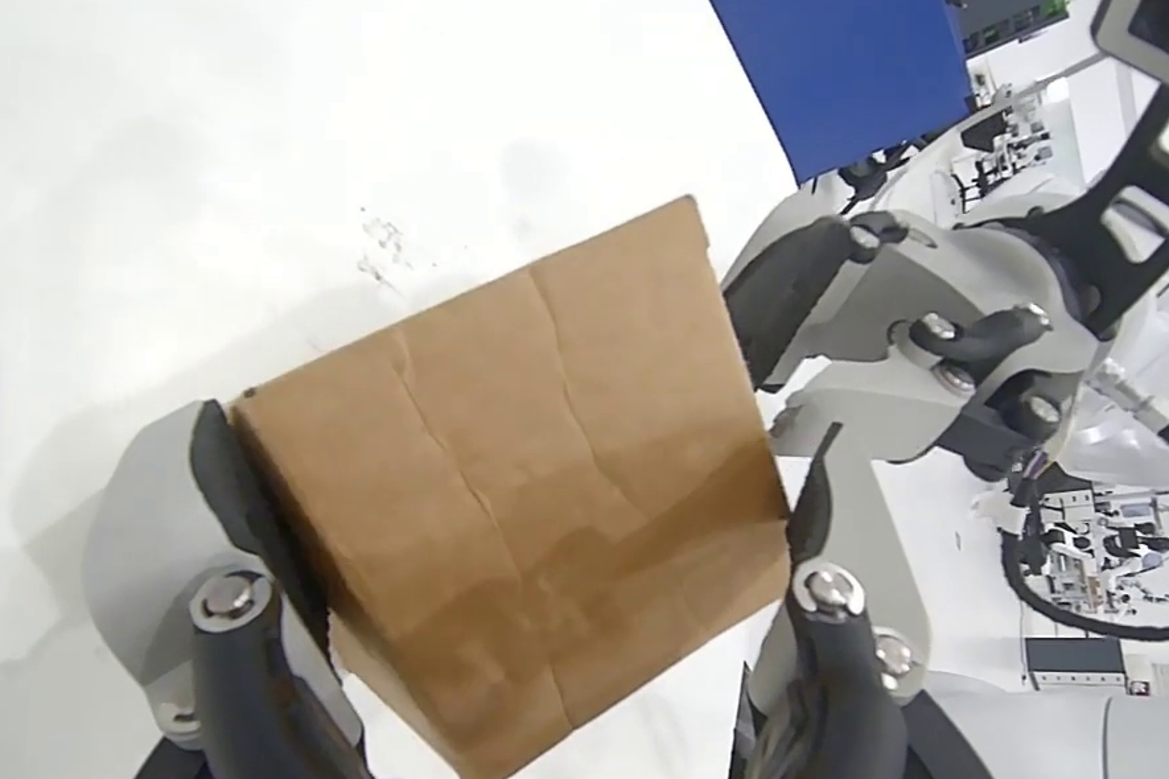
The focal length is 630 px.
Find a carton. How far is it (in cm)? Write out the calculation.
Location: (513, 465)
Edge pixels: (334, 606), (758, 413)
Span in pixels = √((758 - 334)² + (606 - 413)²) = 466 px
Real span ≈ 8.3 cm
Depth = focal length × real span / span in pixels = 630 × 8.3 / 466 = 11.2 cm
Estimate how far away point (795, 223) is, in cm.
16.6
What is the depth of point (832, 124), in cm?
108.0
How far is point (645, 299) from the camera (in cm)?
11.0
